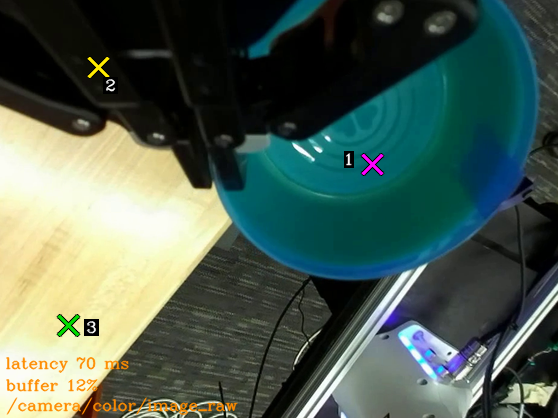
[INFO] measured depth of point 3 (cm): 34.8
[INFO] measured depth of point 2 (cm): 9.1
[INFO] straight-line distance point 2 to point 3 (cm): 31.0
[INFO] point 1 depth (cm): 20.8
